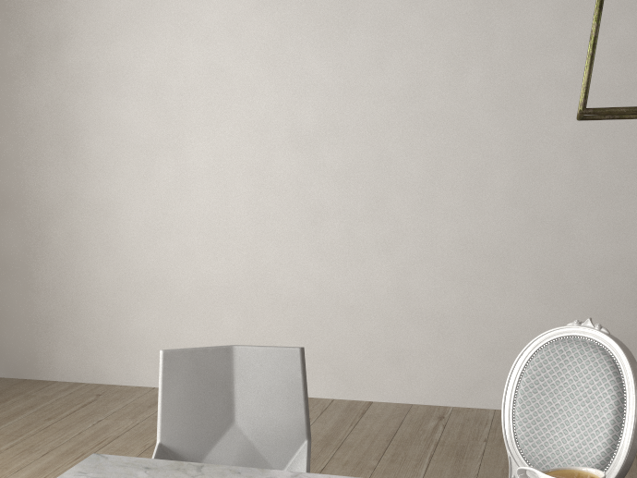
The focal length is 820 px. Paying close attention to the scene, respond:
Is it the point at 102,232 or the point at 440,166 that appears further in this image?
the point at 102,232

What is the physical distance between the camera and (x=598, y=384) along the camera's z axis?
1781mm

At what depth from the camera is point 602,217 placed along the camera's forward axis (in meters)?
3.54

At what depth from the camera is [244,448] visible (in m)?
2.06

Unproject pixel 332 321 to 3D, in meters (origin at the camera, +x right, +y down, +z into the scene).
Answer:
(0.07, 0.40, 3.96)

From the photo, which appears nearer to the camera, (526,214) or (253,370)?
(253,370)

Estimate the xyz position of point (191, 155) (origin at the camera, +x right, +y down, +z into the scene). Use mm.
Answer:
(-625, -408, 4069)

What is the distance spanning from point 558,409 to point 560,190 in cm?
190

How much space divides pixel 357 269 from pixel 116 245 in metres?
1.28

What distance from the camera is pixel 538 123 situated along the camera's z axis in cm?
357

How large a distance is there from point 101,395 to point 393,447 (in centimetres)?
166

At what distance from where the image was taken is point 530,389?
75.1 inches

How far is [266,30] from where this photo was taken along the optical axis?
3.88 meters

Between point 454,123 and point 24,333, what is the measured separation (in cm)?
257

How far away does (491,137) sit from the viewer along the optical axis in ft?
11.9

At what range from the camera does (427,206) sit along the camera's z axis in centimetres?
375

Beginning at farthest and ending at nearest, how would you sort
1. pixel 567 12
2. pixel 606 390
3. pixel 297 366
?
1. pixel 567 12
2. pixel 297 366
3. pixel 606 390

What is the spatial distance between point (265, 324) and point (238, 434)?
199 cm

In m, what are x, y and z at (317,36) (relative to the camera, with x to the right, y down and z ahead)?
(-0.01, -0.93, 3.81)

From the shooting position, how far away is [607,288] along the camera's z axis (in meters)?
3.56

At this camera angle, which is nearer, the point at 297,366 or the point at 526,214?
the point at 297,366

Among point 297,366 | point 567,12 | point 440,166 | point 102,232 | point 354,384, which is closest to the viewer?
point 297,366

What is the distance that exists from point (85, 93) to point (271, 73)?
100 cm
